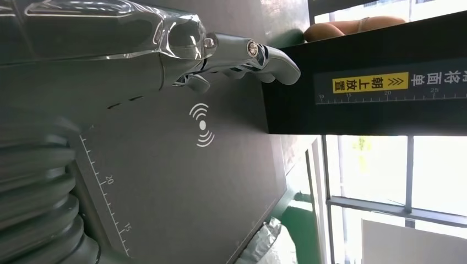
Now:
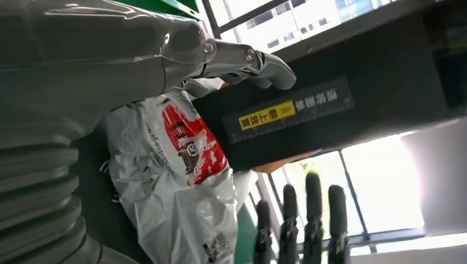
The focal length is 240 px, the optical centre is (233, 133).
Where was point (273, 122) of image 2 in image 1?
[374, 93]
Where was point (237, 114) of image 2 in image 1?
[331, 74]
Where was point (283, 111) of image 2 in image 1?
[392, 82]
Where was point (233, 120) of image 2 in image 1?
[325, 80]
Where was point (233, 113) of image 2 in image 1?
[327, 72]
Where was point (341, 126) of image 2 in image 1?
[466, 116]
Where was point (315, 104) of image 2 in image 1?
[440, 82]
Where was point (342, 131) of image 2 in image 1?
[464, 122]
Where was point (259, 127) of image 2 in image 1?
[354, 94]
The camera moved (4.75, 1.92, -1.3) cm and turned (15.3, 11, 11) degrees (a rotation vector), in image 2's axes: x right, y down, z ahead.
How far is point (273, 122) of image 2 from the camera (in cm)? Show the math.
Match in image 1: (374, 93)
Lens distortion: small
Corrected for the turn = (374, 93) rotated by (-15.3, -11, -11) degrees = (313, 139)
Shift in x = 313 − 273 = 40 px
Pixels from centre = 313 − 233 = 80 px
Depth = (focal length × move right − pixels from centre × move ahead) / shift = (240 × 4.75 − 80 × (-1.3)) / 40 = (1140 − (-104)) / 40 = 1244 / 40 = 31.1 cm
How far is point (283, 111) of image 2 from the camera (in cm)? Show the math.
Match in image 1: (392, 82)
Lens distortion: small
Corrected for the turn = (392, 82) rotated by (-15.3, -11, -11) degrees = (324, 127)
Shift in x = 324 − 283 = 41 px
Pixels from centre = 324 − 233 = 91 px
Depth = (focal length × move right − pixels from centre × move ahead) / shift = (240 × 4.75 − 91 × (-1.3)) / 41 = (1140 − (-118.3)) / 41 = 1258.3 / 41 = 30.7 cm
